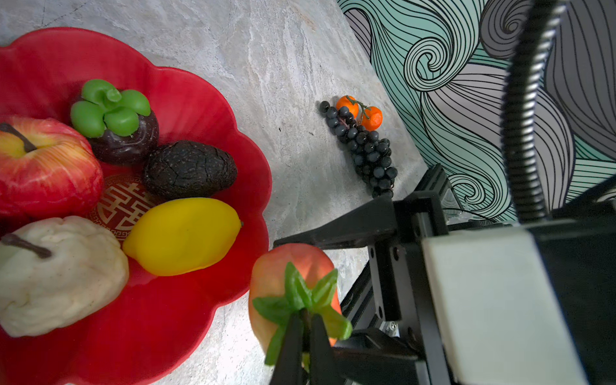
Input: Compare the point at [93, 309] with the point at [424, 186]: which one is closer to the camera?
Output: The point at [93, 309]
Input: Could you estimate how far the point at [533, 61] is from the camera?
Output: 66 mm
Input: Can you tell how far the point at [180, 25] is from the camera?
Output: 282 mm
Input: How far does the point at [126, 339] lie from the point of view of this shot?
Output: 154 mm
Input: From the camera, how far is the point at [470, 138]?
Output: 554 mm
